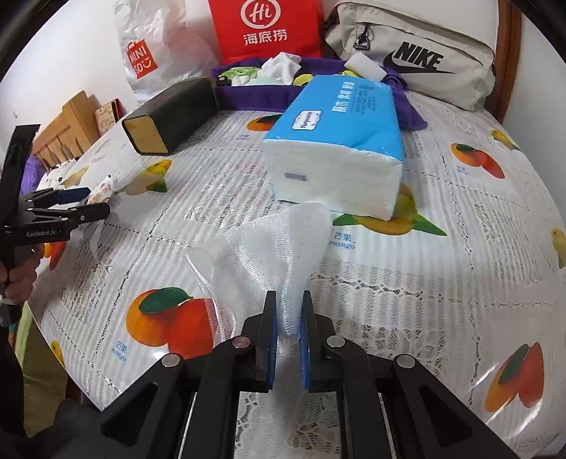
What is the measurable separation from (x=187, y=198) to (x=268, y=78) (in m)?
0.266

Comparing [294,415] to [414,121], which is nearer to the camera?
[294,415]

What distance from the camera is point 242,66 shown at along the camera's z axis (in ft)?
1.327

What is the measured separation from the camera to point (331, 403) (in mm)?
87

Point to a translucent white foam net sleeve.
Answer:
[284, 240]

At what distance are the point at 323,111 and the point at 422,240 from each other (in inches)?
4.46

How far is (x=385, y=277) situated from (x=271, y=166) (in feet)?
0.336

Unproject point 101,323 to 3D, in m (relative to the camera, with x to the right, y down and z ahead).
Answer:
(-0.143, 0.071, 0.123)

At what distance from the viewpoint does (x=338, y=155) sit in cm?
12.4

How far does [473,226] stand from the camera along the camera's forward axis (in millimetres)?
138

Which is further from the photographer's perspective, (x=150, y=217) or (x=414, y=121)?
(x=414, y=121)

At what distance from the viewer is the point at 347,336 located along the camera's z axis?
4.25 inches

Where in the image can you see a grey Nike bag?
(413, 52)

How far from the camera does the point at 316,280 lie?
13.1cm

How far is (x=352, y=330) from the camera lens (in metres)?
0.110

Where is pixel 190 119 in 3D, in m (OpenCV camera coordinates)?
(-0.121, -0.146, 0.256)

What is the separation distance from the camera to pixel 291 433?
3.08 inches

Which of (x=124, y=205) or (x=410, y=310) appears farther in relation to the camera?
(x=124, y=205)

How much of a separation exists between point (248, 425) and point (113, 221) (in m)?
0.220
